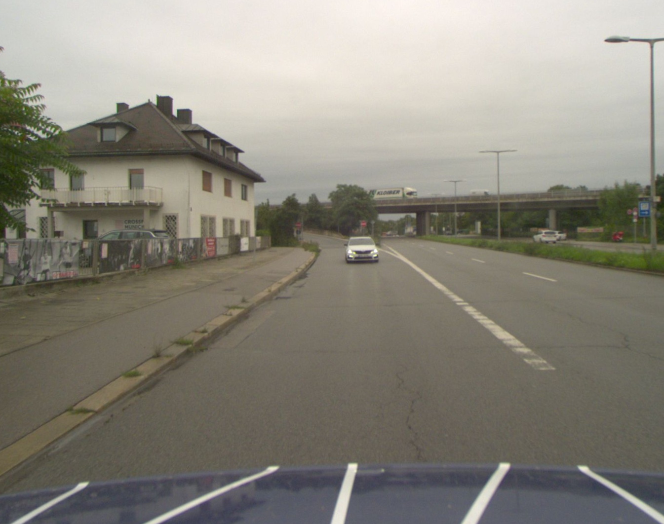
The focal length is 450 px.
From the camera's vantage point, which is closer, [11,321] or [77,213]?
[11,321]

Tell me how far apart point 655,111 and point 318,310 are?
48.1 feet

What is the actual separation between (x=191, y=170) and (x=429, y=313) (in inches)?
931

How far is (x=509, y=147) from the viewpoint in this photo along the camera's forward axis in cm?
3760

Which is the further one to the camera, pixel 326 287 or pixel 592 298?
pixel 326 287

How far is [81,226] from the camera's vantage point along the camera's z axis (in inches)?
1168

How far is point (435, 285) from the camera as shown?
1259 centimetres

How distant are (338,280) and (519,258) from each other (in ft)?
32.7

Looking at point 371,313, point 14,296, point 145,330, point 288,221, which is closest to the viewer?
point 145,330

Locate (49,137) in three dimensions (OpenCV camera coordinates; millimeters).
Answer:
(-5808, -2583, 9457)

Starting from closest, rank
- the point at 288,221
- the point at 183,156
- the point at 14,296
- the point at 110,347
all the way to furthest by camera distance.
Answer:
the point at 110,347 → the point at 14,296 → the point at 183,156 → the point at 288,221

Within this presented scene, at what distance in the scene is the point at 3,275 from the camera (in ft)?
31.5

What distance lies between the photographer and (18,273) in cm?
996

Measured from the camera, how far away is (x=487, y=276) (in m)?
14.3

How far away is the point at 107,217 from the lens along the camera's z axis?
29359 mm

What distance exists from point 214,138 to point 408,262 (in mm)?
19185

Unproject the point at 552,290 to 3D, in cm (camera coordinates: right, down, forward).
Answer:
(532, 69, 1058)

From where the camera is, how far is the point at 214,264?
73.3 feet

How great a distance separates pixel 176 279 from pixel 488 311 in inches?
425

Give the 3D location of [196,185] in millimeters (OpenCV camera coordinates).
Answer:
(-8703, -4993, 29264)

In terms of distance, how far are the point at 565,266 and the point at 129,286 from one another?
49.6ft

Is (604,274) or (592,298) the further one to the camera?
(604,274)

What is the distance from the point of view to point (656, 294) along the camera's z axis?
9.44m
